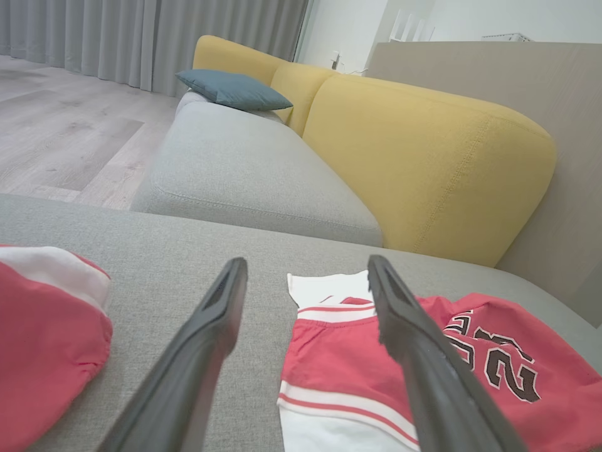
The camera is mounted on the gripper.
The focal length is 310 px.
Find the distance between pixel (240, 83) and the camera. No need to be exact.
1.7 m
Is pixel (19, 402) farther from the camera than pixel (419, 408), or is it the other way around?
pixel (19, 402)
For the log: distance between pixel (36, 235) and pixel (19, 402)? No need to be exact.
0.2 m
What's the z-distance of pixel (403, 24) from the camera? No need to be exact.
1.7 m
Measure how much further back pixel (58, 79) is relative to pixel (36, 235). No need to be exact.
2.2 m
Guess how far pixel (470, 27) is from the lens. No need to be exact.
1.4 m
